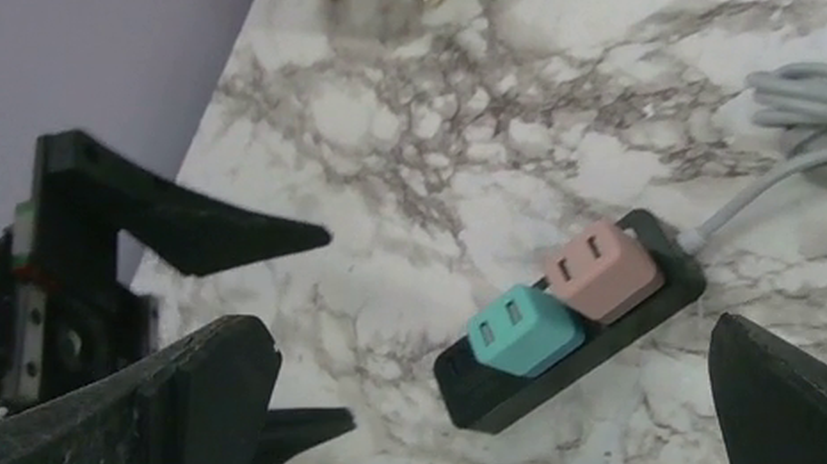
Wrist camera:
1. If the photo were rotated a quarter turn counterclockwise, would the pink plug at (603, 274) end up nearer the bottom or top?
Top.
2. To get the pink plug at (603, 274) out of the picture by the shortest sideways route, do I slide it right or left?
Right.
